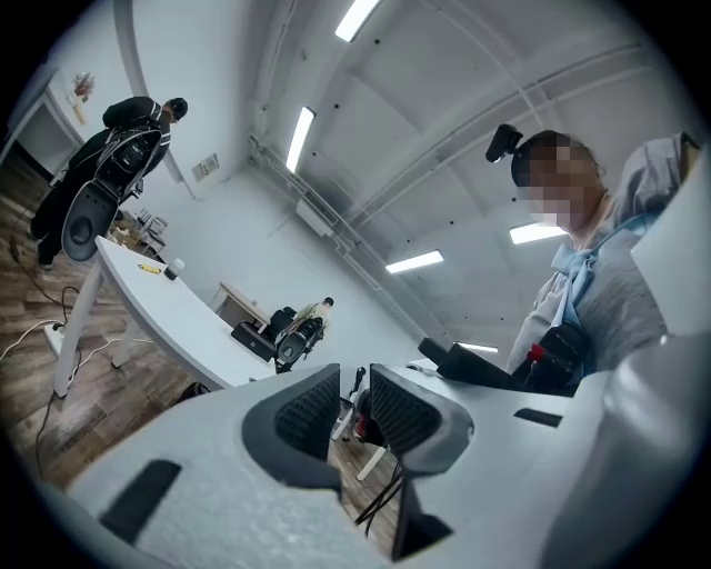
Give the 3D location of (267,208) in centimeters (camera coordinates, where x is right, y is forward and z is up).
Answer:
(-194.0, 324.6, 165.5)

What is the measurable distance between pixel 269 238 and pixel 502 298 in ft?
17.009

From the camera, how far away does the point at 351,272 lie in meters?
4.099

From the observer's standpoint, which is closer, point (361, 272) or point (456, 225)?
point (456, 225)

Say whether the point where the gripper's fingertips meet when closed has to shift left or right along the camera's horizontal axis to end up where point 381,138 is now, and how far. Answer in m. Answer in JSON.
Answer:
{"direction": "right", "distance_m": 0.335}

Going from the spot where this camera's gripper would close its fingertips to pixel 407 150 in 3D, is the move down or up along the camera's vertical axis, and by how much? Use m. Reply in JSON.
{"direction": "up", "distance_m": 1.795}

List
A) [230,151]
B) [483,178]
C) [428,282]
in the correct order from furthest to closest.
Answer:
[428,282] → [230,151] → [483,178]

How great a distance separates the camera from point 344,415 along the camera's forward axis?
2.847 m

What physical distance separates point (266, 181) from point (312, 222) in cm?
156.4

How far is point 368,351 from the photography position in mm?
4105

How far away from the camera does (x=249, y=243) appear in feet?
9.979

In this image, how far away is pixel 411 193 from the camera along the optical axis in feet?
7.982

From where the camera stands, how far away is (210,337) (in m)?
0.527

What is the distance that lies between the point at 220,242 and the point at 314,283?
214.5 cm

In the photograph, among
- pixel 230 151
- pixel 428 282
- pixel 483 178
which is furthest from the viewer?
pixel 428 282

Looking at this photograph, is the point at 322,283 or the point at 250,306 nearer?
the point at 250,306

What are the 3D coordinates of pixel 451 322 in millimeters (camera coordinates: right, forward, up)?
(3099, 4961, -1265)

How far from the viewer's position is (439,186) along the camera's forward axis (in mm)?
2086

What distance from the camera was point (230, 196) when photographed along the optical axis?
2.848 meters

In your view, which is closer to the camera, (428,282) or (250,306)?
(250,306)

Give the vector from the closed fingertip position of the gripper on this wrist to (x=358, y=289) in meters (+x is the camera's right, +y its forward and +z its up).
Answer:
(0.047, 4.040, -0.085)

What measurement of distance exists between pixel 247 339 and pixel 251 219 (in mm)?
3314

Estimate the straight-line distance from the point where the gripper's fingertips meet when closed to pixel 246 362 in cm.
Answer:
71.2

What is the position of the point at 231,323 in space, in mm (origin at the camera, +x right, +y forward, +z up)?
(-2379, 2747, -767)

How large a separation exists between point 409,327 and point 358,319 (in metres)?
1.809

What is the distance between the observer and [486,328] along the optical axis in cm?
415.4

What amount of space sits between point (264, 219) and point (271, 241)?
524 mm
